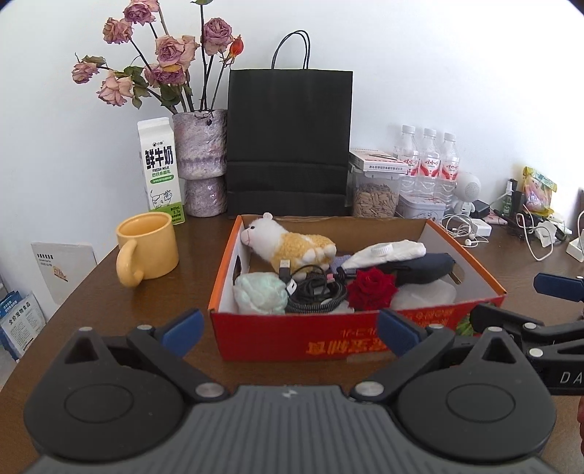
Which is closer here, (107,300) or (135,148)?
(107,300)

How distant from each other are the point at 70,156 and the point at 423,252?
0.963 meters

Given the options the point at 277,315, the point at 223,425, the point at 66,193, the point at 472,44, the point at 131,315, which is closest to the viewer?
the point at 223,425

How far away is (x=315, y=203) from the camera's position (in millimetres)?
575

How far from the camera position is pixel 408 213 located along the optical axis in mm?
567

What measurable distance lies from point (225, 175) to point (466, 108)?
64.8cm

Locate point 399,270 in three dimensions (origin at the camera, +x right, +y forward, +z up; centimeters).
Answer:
(13.0, 30.8, -3.2)

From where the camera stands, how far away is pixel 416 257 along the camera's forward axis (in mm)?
306

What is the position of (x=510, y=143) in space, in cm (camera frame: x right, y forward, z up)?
(66.6, 57.9, 30.2)

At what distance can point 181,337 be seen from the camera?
0.342 ft

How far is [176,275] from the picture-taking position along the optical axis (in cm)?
39.6

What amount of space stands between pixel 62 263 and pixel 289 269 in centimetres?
101.0

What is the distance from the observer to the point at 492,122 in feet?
1.834

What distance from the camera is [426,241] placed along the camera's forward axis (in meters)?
0.431

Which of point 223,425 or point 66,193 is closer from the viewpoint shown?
point 223,425

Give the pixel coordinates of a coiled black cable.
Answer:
(315, 291)

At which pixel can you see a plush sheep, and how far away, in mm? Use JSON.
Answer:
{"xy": [288, 245], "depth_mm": 351}

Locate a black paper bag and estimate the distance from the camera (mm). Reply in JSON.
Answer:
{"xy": [288, 143], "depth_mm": 526}

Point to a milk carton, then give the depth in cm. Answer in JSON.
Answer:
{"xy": [160, 169], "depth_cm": 49.2}

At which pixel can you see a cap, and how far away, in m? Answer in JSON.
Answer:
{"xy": [387, 251], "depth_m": 0.333}

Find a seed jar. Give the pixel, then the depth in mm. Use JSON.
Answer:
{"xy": [376, 193], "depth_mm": 557}

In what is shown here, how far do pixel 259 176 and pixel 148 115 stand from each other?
1.191 ft

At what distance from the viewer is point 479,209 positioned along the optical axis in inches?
24.69
